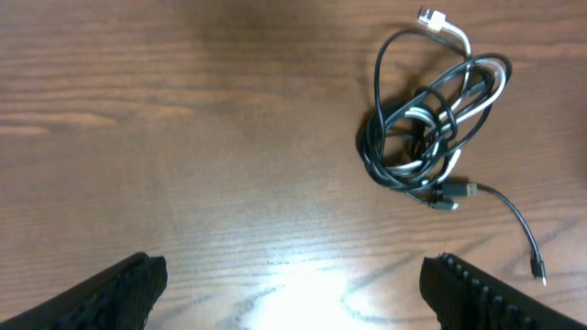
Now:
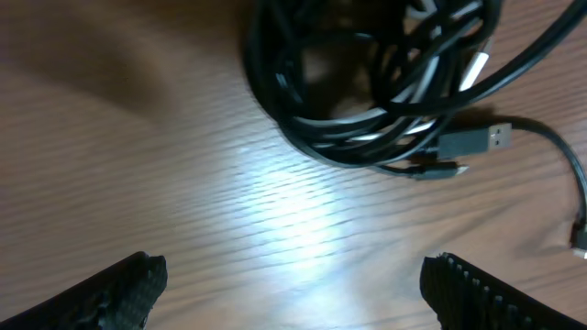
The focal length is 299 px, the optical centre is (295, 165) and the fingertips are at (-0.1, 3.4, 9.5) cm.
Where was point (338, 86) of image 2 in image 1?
[395, 159]
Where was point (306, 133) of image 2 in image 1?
[382, 170]
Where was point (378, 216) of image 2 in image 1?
[410, 232]
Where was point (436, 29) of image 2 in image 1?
[436, 133]
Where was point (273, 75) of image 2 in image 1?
[374, 146]
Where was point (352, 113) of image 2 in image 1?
[403, 164]
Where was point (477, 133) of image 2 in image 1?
[460, 185]
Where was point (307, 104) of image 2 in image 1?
[383, 162]
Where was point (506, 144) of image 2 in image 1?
[476, 194]
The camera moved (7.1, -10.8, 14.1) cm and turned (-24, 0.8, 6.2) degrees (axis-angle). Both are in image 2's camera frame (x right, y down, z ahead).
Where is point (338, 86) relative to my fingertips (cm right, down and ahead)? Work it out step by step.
Same point in image 1: (395, 159)
Lens distortion: small
With the camera's turn undone = (395, 159) rotated by (24, -0.8, -6.2) degrees = (393, 13)
Disparity in y = 13 - 86 = -73 px
Pixels from centre = 13 - 165 = -152 px
Depth = (focal length × move down - pixels from centre × move ahead) / disparity = (299 × (-10.8) - (-152) × 14.1) / (-73) = (-3229.2 - (-2143.2)) / (-73) = -1086 / (-73) = 14.9 cm
Right of the camera = (x - centre x) × depth / focal length = (338 - 295) × 14.9 / 299 = 2.1 cm
Down from the camera = (y - centre y) × depth / focal length = (86 - 165) × 14.9 / 299 = -3.9 cm
Offset = (right, down, depth) - fingertips = (2.1, -3.9, 14.9) - (-0.1, 3.4, 9.5) = (2.2, -7.3, 5.4) cm
Between the fingers? no
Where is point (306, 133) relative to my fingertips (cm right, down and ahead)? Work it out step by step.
Same point in image 1: (382, 170)
Lens distortion: small
With the camera's turn undone = (382, 170) rotated by (24, -0.8, -6.2) degrees = (378, 28)
Disparity in y = 28 - 133 = -105 px
Pixels from centre = 28 - 165 = -137 px
Depth = (focal length × move down - pixels from centre × move ahead) / disparity = (299 × (-10.8) - (-137) × 14.1) / (-105) = (-3229.2 - (-1931.7)) / (-105) = -1297.5 / (-105) = 12.4 cm
Right of the camera = (x - centre x) × depth / focal length = (306 - 295) × 12.4 / 299 = 0.5 cm
Down from the camera = (y - centre y) × depth / focal length = (133 - 165) × 12.4 / 299 = -1.3 cm
Offset = (right, down, depth) - fingertips = (0.5, -1.3, 12.4) - (-0.1, 3.4, 9.5) = (0.6, -4.7, 2.9) cm
Between the fingers? no
